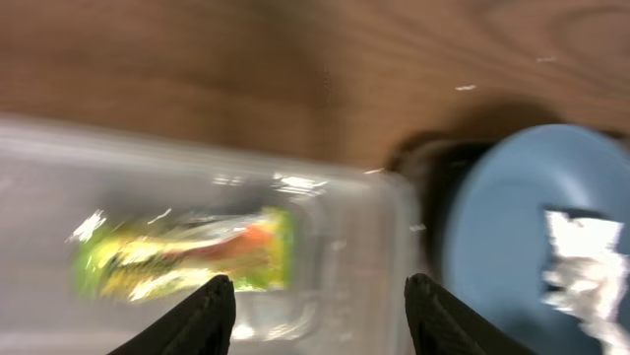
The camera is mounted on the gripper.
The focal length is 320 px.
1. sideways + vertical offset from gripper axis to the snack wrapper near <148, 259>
9.9 centimeters to the left and 5.4 centimeters down.
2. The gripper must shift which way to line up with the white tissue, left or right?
Right.
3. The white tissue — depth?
26.8 centimeters.
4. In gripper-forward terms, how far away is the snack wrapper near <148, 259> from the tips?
7.6 centimeters.
